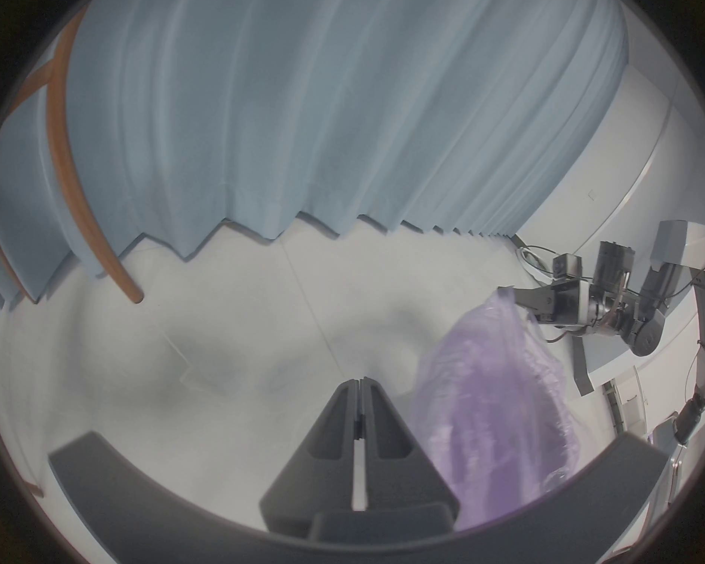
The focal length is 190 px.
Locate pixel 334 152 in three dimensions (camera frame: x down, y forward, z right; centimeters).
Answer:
(-27.0, 35.7, -3.7)

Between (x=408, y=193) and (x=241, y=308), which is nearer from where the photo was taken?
(x=241, y=308)

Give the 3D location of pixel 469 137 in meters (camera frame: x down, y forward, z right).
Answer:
(-0.446, 0.451, 0.358)

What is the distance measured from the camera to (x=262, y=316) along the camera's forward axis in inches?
12.63

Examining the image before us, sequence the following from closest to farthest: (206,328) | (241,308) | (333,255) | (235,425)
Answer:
1. (235,425)
2. (206,328)
3. (241,308)
4. (333,255)

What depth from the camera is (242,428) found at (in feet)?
0.68

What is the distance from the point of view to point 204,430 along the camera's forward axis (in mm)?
182

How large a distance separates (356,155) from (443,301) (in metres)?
0.45

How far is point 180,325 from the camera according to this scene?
24.8cm

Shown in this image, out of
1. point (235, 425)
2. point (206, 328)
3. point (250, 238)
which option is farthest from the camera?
point (250, 238)

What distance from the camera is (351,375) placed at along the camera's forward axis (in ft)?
1.04

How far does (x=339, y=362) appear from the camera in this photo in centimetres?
32.5

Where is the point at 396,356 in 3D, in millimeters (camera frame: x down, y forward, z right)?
(153, 375, 89)

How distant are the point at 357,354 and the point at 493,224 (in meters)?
1.30

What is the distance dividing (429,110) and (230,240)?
1.873 ft

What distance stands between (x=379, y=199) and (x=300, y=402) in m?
0.55

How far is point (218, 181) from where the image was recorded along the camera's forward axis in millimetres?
297

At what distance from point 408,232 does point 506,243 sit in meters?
1.39

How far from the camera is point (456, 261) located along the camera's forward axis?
2.441 ft

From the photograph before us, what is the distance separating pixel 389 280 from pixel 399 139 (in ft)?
1.20

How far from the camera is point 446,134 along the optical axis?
38.4 cm

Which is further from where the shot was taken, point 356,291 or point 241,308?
point 356,291

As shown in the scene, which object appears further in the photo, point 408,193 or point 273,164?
point 408,193
